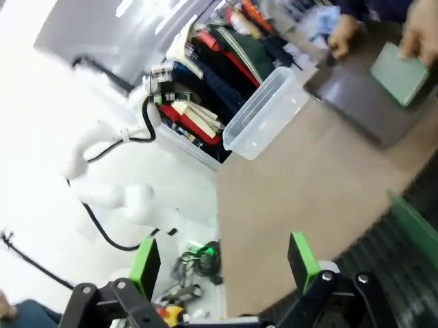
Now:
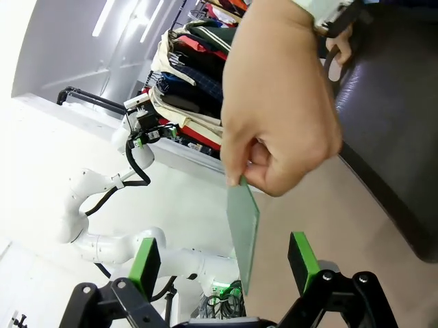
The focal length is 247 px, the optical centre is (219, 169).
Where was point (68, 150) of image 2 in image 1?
[71, 112]
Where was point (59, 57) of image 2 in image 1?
[81, 26]
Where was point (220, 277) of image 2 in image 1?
[197, 237]
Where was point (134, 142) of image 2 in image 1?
[155, 98]
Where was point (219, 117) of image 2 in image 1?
[216, 113]
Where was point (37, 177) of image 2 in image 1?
[34, 132]
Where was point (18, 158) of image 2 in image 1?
[21, 110]
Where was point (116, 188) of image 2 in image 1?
[122, 141]
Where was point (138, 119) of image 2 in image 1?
[159, 83]
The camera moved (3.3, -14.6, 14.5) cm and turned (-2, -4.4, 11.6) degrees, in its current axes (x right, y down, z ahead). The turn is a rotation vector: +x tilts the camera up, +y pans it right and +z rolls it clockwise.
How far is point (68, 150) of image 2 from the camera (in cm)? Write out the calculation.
In image 1: (71, 112)
Lens distortion: too large to triangulate
Depth ≈ 174.5 cm
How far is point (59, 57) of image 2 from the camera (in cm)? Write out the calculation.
In image 1: (81, 26)
Lens distortion: too large to triangulate
Depth ≈ 199.6 cm
